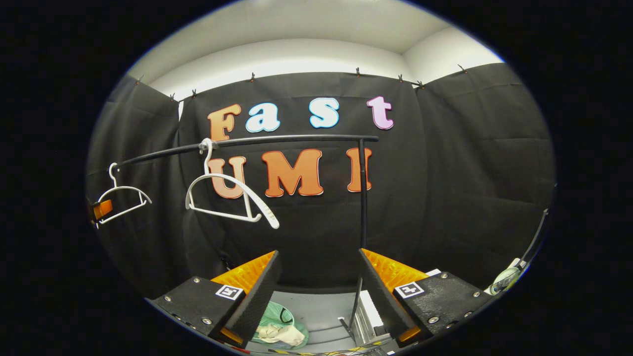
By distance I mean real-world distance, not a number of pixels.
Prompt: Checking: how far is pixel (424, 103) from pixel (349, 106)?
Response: 67.6 cm

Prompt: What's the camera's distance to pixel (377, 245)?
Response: 107.7 cm

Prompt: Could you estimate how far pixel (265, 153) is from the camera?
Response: 97.3 cm

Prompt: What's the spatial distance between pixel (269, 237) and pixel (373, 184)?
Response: 85.0 cm

